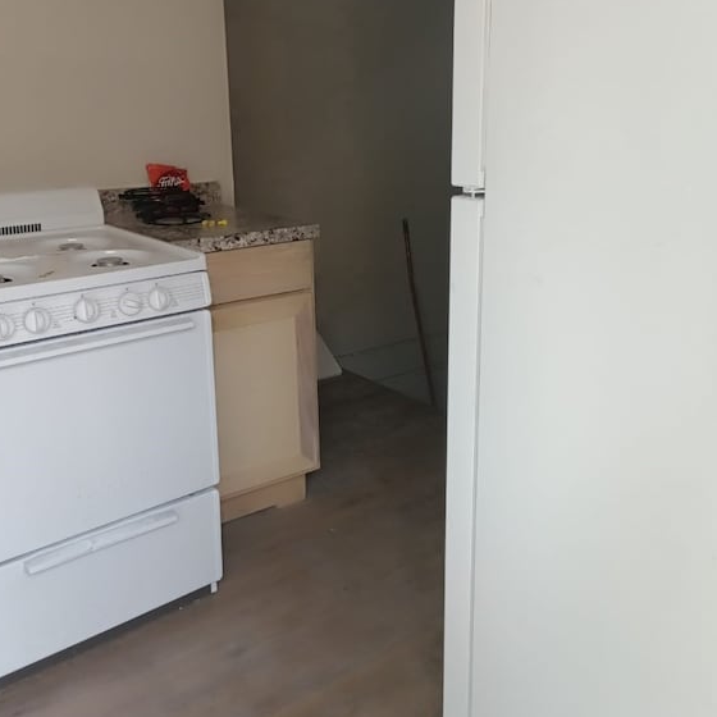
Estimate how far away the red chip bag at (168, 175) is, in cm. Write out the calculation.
Endpoints: (146, 175), (188, 177)
True span: about 13.4 cm
Span in the image = sqrt((188 - 146)^2 + (177 - 175)^2) = 42 px
Focal length: about 820 px
Depth = focal length * true span / span in the image = 820 * 13.4 / 42 = 261.6 cm
